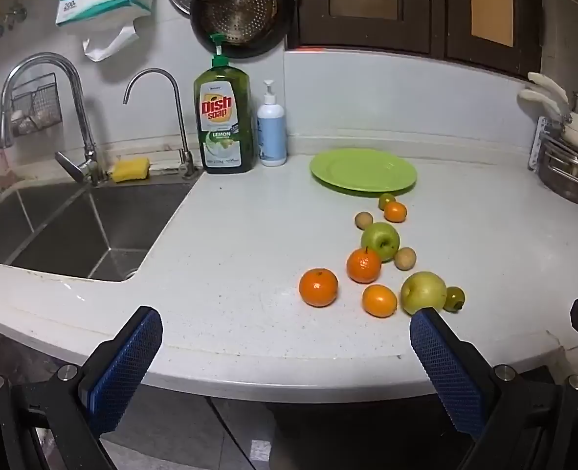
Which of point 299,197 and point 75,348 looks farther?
point 299,197

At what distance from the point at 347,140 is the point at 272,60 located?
0.259 m

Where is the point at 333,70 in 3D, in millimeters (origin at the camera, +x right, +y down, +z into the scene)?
(103, -370, 601)

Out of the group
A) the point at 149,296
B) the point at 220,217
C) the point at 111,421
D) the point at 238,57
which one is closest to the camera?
the point at 111,421

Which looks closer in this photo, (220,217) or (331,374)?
(331,374)

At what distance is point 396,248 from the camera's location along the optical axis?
1.178ft

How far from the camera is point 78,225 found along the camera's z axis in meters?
0.623

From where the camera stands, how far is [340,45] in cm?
62.0

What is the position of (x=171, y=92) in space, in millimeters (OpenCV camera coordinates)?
(-288, -348, 637)

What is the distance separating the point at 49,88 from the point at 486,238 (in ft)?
3.698

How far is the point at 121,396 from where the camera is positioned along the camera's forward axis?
0.070 meters

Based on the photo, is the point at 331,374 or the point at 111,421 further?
the point at 331,374

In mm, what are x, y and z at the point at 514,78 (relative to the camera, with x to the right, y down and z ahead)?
(625, -422, 568)

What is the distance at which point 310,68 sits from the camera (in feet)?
1.974

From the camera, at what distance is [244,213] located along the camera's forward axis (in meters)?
0.486

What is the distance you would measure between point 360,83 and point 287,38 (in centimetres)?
20.9

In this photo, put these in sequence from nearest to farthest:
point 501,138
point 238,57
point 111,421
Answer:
point 111,421
point 238,57
point 501,138

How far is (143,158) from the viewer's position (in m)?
0.682

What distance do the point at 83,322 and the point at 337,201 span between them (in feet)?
1.419

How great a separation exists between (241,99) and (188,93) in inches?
7.65

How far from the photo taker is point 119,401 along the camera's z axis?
2.70 inches

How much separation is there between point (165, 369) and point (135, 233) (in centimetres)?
56.7

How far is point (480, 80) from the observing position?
56.9 centimetres
